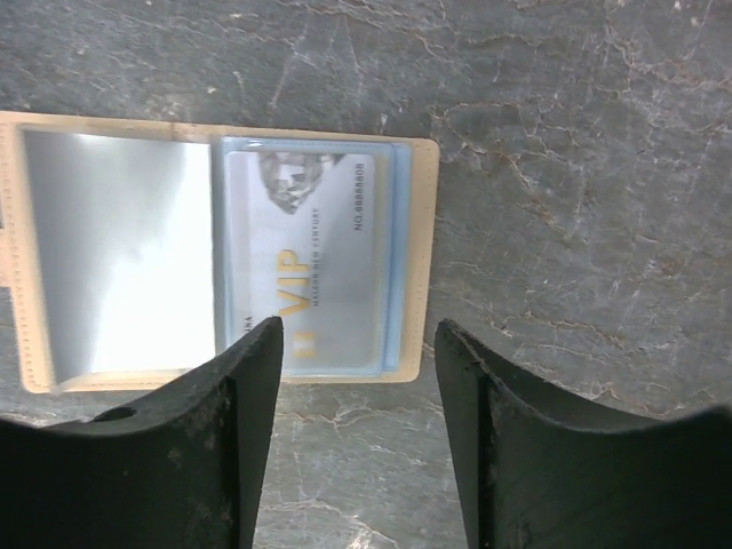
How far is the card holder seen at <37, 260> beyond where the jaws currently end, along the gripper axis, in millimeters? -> Still 32 millimeters.
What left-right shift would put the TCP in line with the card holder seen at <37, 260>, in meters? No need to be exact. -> Best guess: 0.12 meters to the left.
